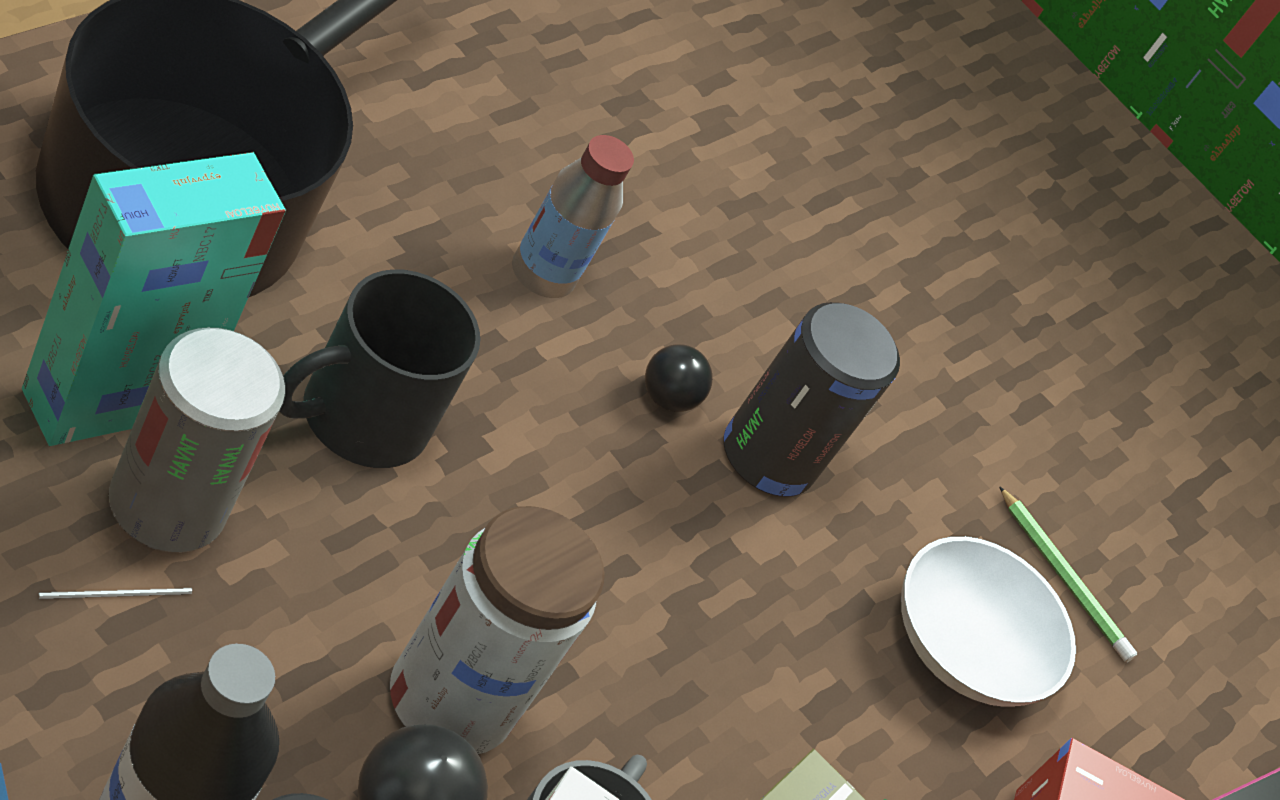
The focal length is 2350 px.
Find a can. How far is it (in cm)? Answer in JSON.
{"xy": [195, 439], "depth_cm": 119.6}
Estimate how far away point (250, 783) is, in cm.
106.1
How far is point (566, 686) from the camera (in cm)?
132.6
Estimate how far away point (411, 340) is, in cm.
139.0
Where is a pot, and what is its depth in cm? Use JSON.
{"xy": [202, 104], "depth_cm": 147.7}
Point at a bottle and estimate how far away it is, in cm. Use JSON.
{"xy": [573, 219], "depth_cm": 145.3}
